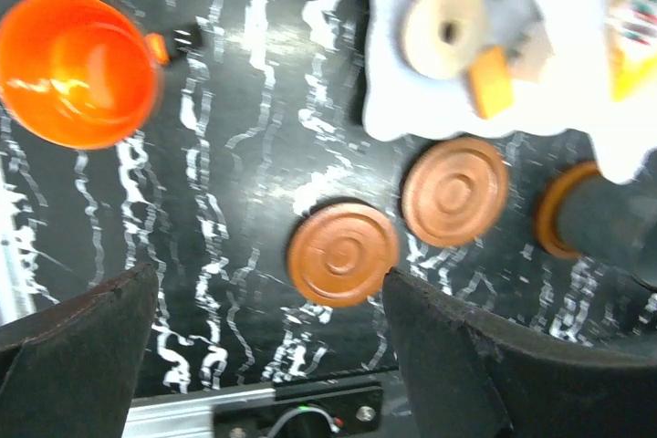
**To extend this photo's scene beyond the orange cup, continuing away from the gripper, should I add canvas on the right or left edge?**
left

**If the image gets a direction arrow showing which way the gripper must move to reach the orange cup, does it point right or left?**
left

